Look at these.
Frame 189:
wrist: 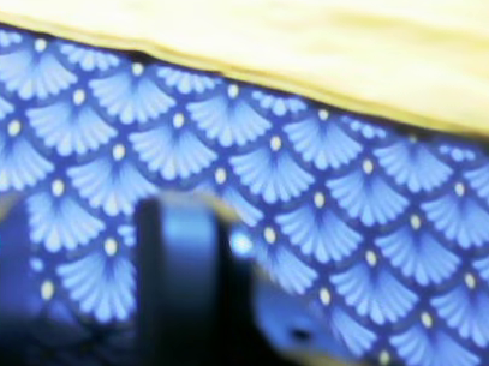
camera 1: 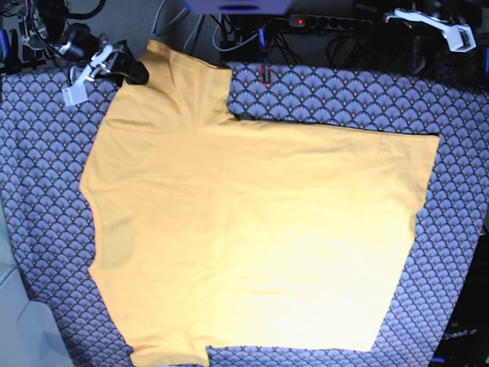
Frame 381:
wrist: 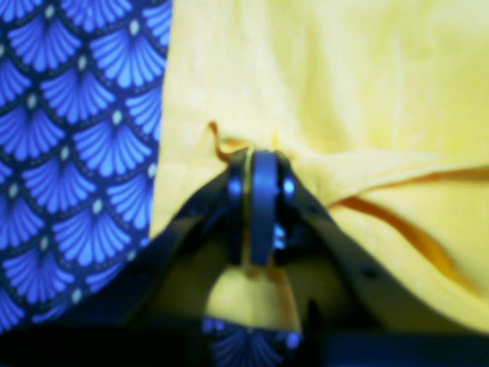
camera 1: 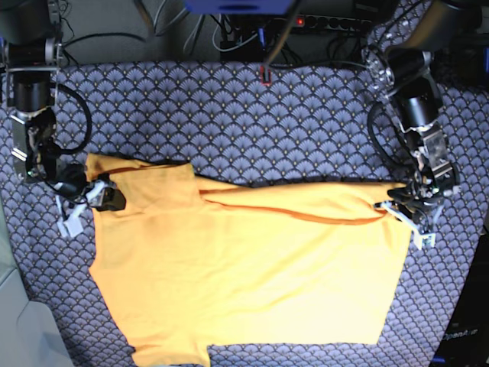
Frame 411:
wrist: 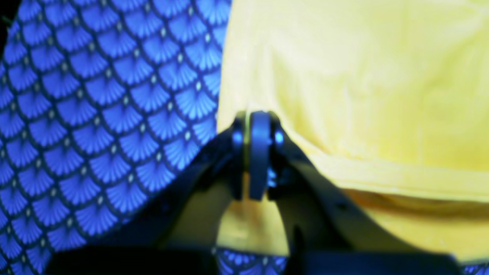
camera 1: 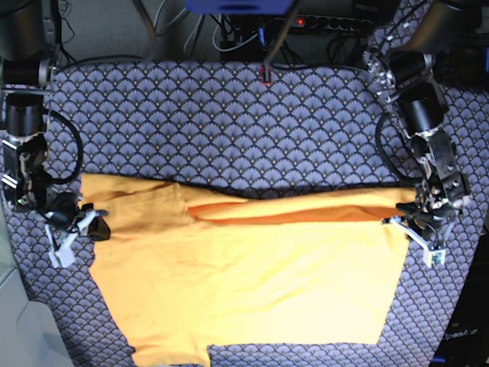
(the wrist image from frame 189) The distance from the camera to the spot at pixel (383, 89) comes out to 0.30 m.
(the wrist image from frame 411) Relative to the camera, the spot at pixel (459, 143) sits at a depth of 0.15 m.
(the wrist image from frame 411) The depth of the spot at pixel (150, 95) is 0.17 m.
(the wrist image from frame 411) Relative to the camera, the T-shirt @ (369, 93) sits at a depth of 0.16 m.
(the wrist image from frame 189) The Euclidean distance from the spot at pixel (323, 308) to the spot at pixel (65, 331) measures 0.09 m.
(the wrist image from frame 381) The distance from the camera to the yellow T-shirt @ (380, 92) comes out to 0.12 m.
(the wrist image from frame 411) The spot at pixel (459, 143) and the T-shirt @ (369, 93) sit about 0.07 m from each other.
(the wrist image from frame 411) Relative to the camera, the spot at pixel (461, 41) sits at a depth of 0.16 m.
